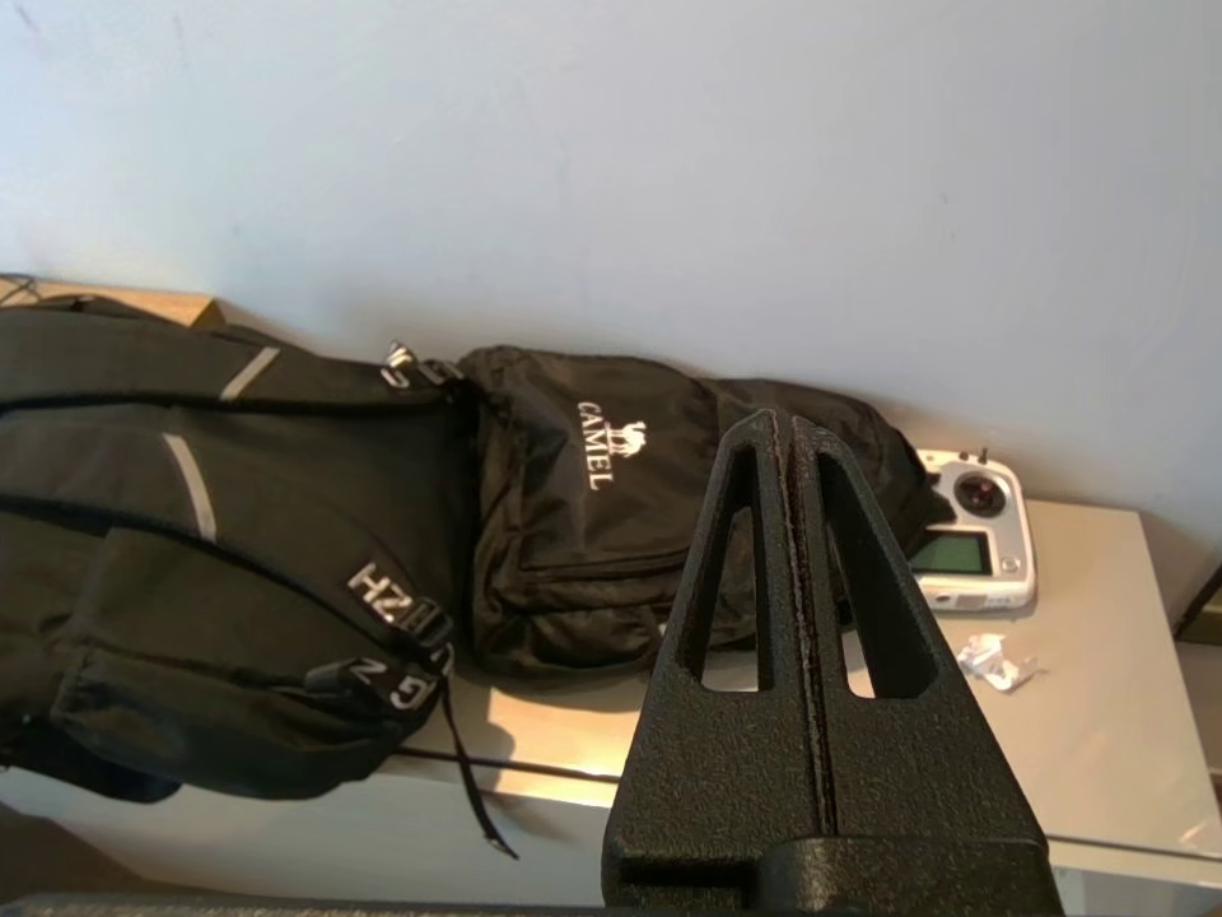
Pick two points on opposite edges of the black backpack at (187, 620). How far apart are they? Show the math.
Actual size: about 30.5 cm
Edges: (187, 329), (187, 782)
Apparent size = 782 - 329 = 453 px
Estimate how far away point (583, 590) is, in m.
0.62
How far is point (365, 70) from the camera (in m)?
0.58
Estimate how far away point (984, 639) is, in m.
0.69
